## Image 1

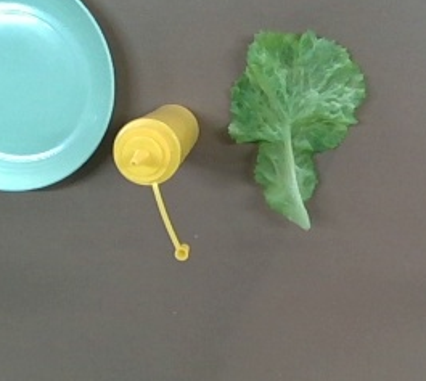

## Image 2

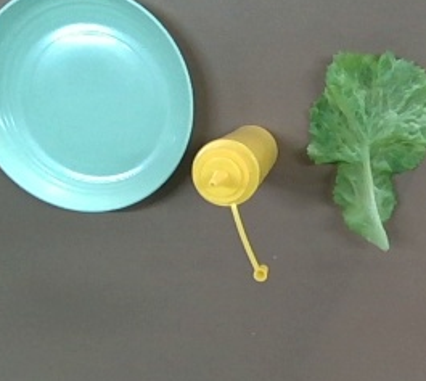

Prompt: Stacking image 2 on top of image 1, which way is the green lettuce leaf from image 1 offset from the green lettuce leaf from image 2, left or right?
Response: left

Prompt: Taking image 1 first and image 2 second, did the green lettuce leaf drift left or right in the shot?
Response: right

